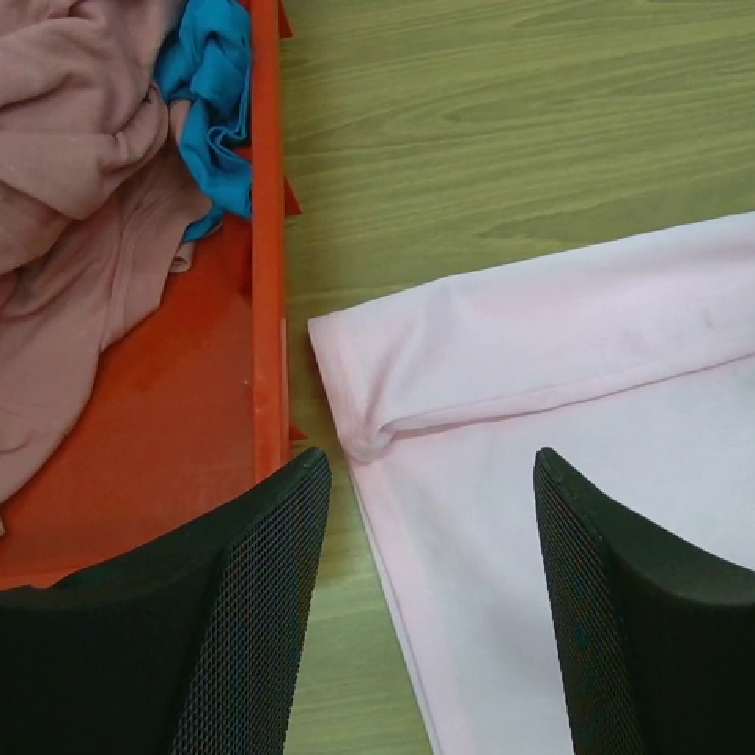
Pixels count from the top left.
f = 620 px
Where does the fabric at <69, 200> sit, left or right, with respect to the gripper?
Left.
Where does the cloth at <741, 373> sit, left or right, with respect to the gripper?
Right.
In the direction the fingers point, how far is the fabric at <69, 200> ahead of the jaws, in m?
0.182 m.
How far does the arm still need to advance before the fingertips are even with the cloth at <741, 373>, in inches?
5.9 in.
